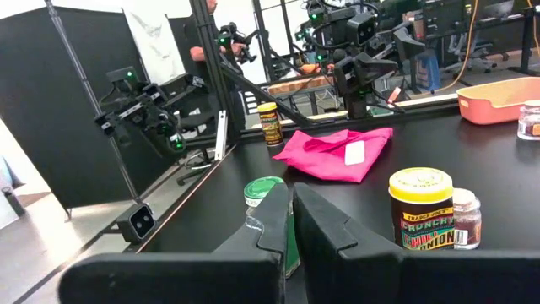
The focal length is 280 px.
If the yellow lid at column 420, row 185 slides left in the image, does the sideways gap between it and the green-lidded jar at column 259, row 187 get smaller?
yes
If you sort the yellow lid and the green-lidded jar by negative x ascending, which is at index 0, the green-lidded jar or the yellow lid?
the yellow lid
